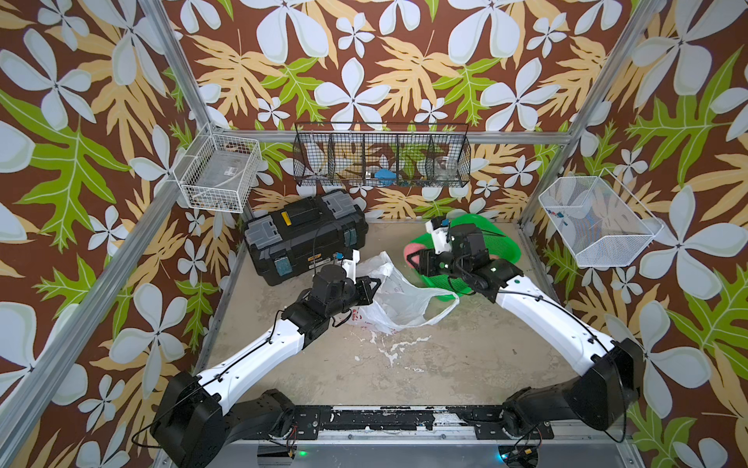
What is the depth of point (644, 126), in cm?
70.9
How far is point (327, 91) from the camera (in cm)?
84.8
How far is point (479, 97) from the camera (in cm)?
86.9
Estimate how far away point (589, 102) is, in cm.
86.0
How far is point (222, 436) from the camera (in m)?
0.43
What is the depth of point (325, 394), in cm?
80.9
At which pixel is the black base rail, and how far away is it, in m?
(484, 422), 0.757 m
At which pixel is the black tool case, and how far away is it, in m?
(283, 245), 0.920 m
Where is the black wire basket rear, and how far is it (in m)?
(339, 154), 0.999 m
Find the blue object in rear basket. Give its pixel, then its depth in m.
(385, 176), 0.961 m
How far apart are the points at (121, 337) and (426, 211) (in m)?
1.05
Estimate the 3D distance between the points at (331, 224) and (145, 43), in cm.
65.1
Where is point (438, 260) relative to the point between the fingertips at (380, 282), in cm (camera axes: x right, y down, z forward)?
13.7, -6.3, -8.4
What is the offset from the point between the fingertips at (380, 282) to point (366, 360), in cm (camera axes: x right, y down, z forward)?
-4.3, 24.7, 8.8
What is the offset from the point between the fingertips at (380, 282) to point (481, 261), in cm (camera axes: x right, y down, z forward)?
21.0, -6.3, -16.8
